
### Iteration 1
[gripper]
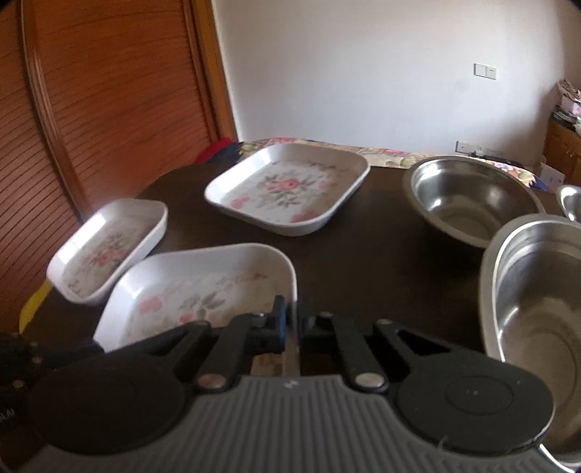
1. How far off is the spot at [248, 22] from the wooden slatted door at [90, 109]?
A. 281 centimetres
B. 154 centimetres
B.
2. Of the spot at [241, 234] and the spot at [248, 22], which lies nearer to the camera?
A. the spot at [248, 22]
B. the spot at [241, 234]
B.

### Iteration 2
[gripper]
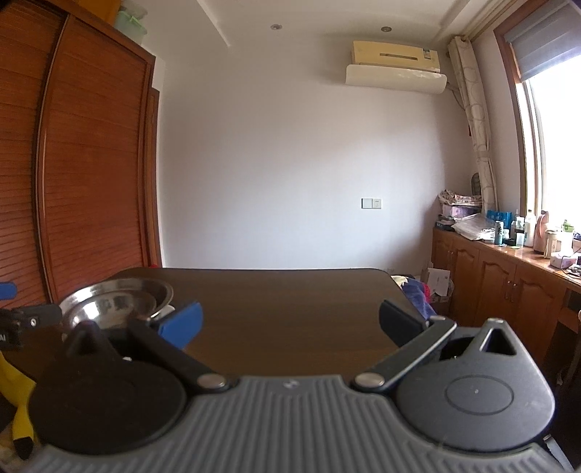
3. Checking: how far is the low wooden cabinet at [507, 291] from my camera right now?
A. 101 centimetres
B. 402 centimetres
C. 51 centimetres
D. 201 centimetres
A.
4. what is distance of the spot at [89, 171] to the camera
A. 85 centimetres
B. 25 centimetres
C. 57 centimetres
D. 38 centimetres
A.
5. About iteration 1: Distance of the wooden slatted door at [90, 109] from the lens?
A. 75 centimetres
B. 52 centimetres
B.
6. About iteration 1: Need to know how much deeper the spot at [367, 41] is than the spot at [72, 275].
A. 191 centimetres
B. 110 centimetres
B.
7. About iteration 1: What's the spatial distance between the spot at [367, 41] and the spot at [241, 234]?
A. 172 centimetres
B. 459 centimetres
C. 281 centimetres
A.
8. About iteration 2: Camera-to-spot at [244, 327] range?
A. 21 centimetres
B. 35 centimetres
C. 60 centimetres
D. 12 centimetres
B.
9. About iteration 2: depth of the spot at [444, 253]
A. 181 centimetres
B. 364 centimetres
A.
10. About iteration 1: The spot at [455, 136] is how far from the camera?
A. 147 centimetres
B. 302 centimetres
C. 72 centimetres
A.
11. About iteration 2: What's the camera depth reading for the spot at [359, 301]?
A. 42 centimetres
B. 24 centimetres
A.
